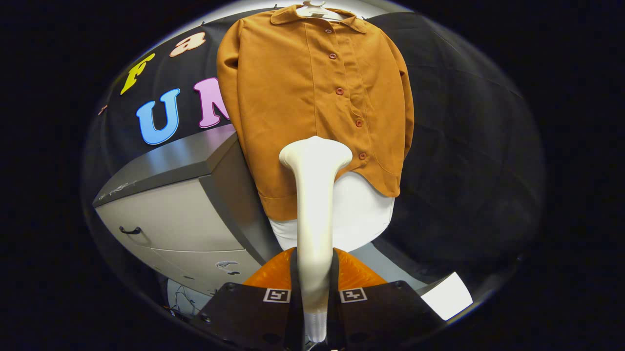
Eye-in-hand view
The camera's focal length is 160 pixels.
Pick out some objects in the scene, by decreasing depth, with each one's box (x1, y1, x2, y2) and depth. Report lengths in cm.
pink letter N: [194, 78, 229, 128]; 50.2 cm
white mannequin torso: [270, 172, 395, 252]; 40.4 cm
brown button shirt: [217, 4, 414, 221]; 21.9 cm

